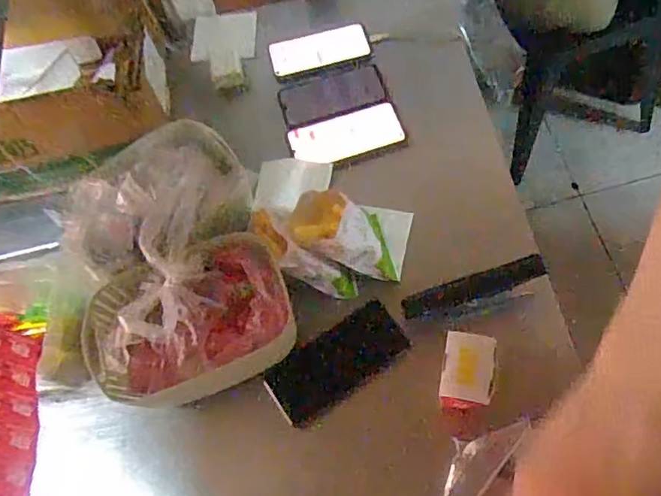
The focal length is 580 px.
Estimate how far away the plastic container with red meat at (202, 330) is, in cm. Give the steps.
Edges: (86, 363), (286, 287)
Actual size across the line of sight: about 23.7 cm
Size in the image = sqrt((286 - 86)^2 + (363 - 287)^2) = 214 px
Distance from the camera = focal length * actual size / size in the image = 580 * 23.7 / 214 = 64.2 cm
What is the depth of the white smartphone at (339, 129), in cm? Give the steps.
Edges: (292, 152), (399, 120)
Actual size across the line of sight: about 15.9 cm
Size in the image = sqrt((399 - 292)^2 + (152 - 120)^2) = 112 px
Distance from the camera = focal length * actual size / size in the image = 580 * 15.9 / 112 = 82.3 cm
